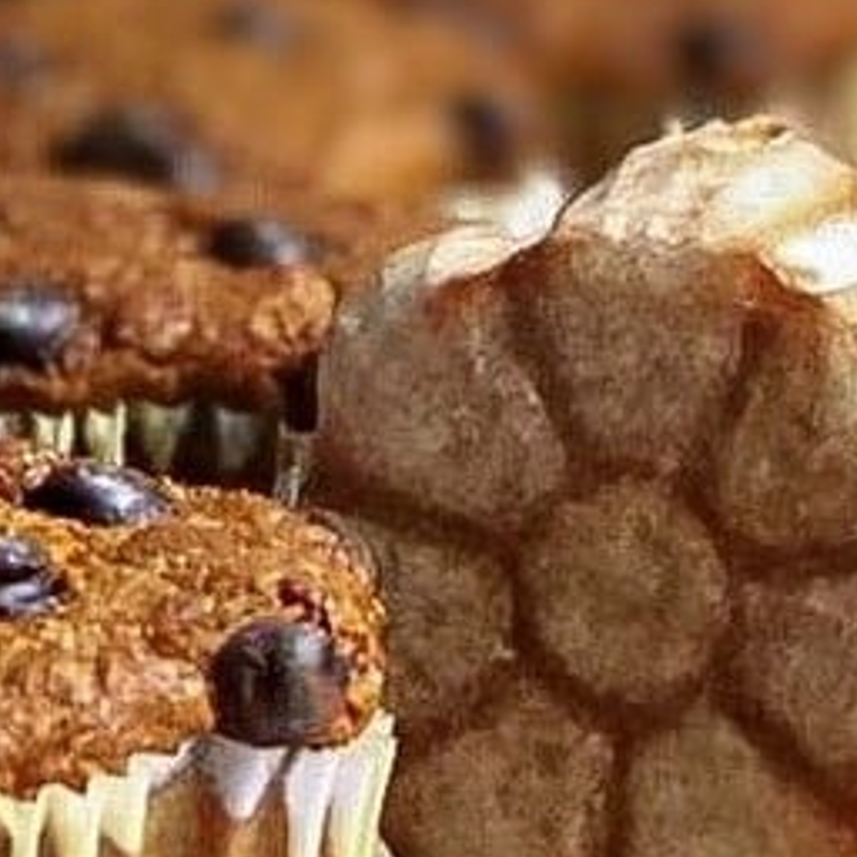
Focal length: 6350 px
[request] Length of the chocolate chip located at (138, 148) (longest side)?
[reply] 0.014 m.
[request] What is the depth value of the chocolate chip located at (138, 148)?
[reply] 0.551 m.
